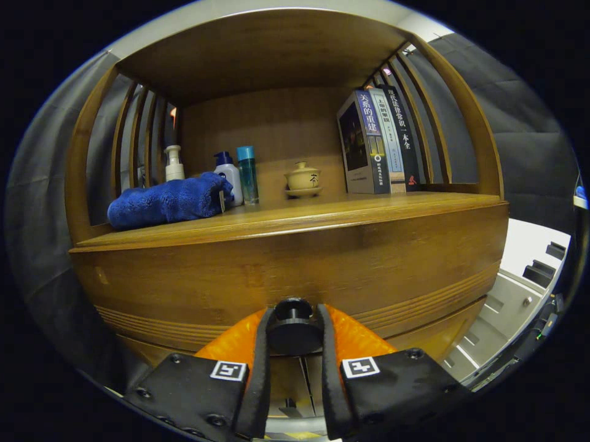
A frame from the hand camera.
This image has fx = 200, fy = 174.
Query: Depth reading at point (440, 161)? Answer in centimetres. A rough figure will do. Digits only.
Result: 25
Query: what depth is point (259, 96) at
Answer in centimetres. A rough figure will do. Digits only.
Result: 44
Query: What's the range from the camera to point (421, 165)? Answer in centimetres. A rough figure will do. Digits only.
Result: 30
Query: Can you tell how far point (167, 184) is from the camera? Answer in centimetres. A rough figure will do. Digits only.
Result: 22
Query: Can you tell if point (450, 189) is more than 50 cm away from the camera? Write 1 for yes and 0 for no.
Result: 0
